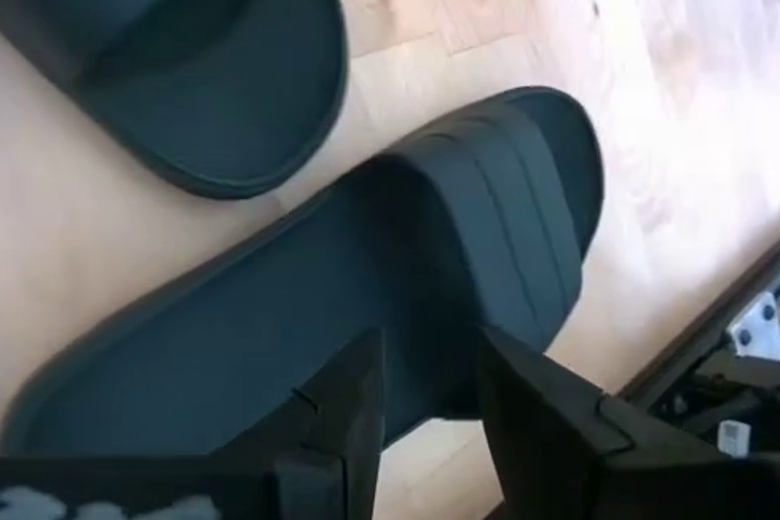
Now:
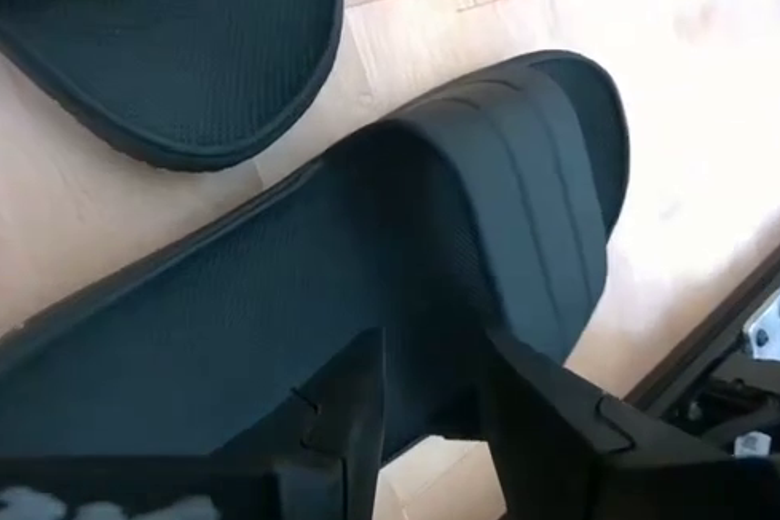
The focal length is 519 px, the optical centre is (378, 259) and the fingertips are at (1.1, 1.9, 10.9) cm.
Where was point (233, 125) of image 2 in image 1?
[262, 161]
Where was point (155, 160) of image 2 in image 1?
[200, 191]
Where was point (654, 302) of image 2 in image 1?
[642, 308]
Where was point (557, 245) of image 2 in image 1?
[531, 254]
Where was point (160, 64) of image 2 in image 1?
[204, 117]
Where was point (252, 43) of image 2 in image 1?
[276, 96]
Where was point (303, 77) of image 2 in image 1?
[318, 120]
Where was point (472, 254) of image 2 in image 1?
[458, 265]
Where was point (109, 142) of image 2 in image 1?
[165, 179]
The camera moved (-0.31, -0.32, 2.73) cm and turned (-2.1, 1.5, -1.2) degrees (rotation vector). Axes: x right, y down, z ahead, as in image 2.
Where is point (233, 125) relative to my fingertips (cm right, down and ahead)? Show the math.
Match in image 1: (262, 161)
Lens distortion: small
Corrected for the turn = (262, 161) rotated by (2.1, -1.5, 1.2) degrees = (249, 138)
Disparity in x = 249 - 233 = 16 px
Pixels from centre = 249 - 378 = -129 px
Depth = (focal length * move right - pixels from centre * move ahead) / disparity = (519 * (-0.31) - (-129) * 2.73) / 16 = (-160.89 - (-352.17)) / 16 = 191.28 / 16 = 12.0 cm
Right of the camera = (x - centre x) * depth / focal length = (233 - 378) * 12.0 / 519 = -3.4 cm
Down from the camera = (y - centre y) * depth / focal length = (125 - 259) * 12.0 / 519 = -3.1 cm
From the fingertips = (right, down, depth) - fingertips = (-3.4, -3.1, 12.0) - (1.1, 1.9, 10.9) = (-4.5, -5.0, 1.1) cm
Would closing now pinch that exact spot? no
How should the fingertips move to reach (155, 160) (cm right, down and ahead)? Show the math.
Match in image 1: (200, 191)
Lens distortion: small
Corrected for the turn = (200, 191) rotated by (2.1, -1.5, 1.2) degrees = (185, 167)
Disparity in x = 185 - 155 = 30 px
Pixels from centre = 185 - 378 = -193 px
Depth = (focal length * move right - pixels from centre * move ahead) / disparity = (519 * (-0.31) - (-193) * 2.73) / 30 = (-160.89 - (-526.89)) / 30 = 366 / 30 = 12.2 cm
Right of the camera = (x - centre x) * depth / focal length = (155 - 378) * 12.2 / 519 = -5.2 cm
Down from the camera = (y - centre y) * depth / focal length = (160 - 259) * 12.2 / 519 = -2.3 cm
From the fingertips = (right, down, depth) - fingertips = (-5.2, -2.3, 12.2) - (1.1, 1.9, 10.9) = (-6.3, -4.2, 1.3) cm
Would closing now pinch that exact spot? no
